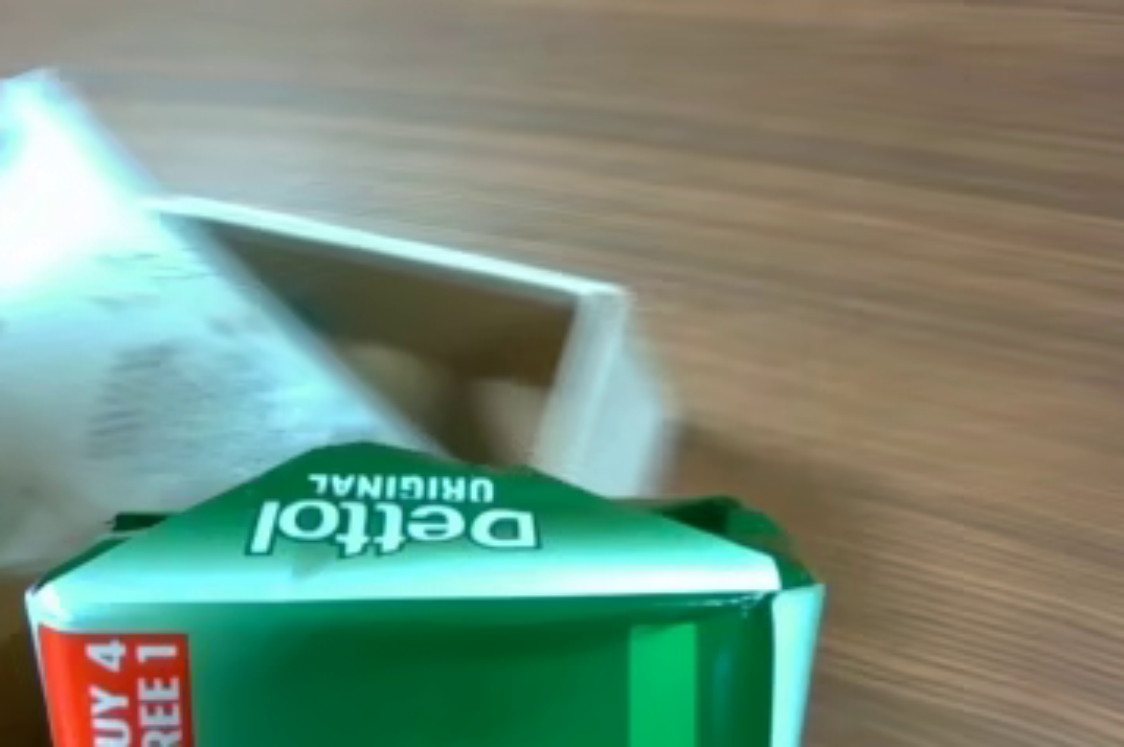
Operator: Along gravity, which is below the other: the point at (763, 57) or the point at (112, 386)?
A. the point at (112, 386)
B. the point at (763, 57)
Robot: B.
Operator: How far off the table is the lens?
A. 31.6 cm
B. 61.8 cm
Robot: A.
